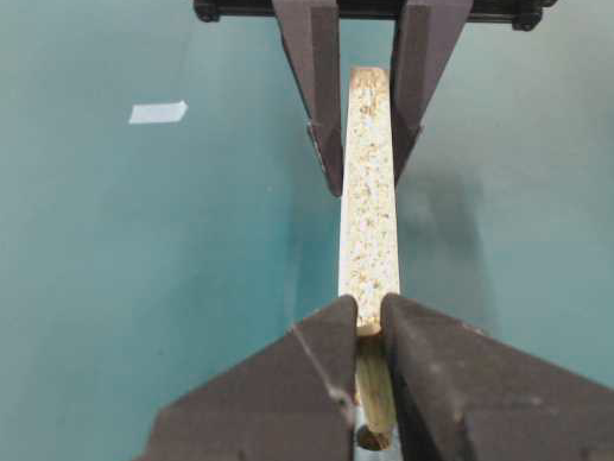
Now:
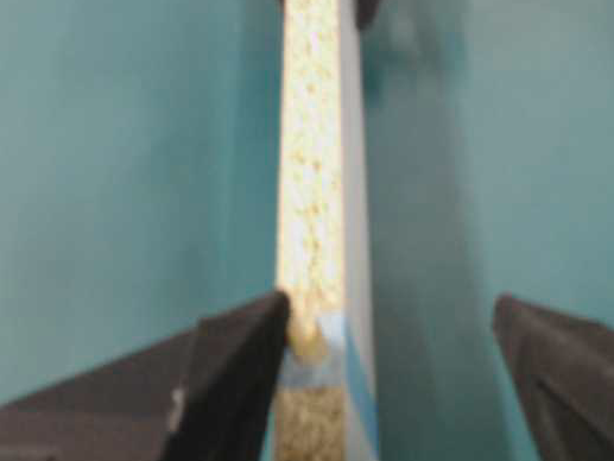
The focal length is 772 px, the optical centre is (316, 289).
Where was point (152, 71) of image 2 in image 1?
[221, 299]
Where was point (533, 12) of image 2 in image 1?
[555, 277]
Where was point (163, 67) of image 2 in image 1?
[230, 296]
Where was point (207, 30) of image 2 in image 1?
[271, 270]
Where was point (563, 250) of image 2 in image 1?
out of view
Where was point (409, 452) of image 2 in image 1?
out of view
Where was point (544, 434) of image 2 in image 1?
on the gripper
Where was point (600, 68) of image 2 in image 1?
out of view
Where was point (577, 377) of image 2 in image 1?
on the gripper
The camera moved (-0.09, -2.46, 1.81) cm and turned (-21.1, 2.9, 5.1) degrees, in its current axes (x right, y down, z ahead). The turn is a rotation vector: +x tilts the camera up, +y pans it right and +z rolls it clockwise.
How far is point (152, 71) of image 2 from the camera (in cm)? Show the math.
Same point in image 1: (221, 299)
Lens distortion: small
Corrected for the turn = (221, 299) rotated by (21.1, -2.9, -5.1) degrees = (161, 13)
Parallax in y = 13 - 71 = -58 px
Pixels from centre = 13 - 289 = -276 px
Depth = (focal length * move down - pixels from centre * move ahead) / parallax = (772 * (-2.46) - (-276) * 1.81) / (-58) = (-1899.12 - (-499.56)) / (-58) = -1399.56 / (-58) = 24.1 cm
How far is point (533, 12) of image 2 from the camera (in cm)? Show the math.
Same point in image 1: (555, 277)
Lens distortion: small
Corrected for the turn = (555, 277) rotated by (21.1, -2.9, -5.1) degrees = (515, -42)
Parallax in y = -42 - 12 = -54 px
Pixels from centre = -42 - 289 = -331 px
Depth = (focal length * move down - pixels from centre * move ahead) / parallax = (772 * (-2.46) - (-331) * 1.81) / (-54) = (-1899.12 - (-599.11)) / (-54) = -1300.01 / (-54) = 24.1 cm
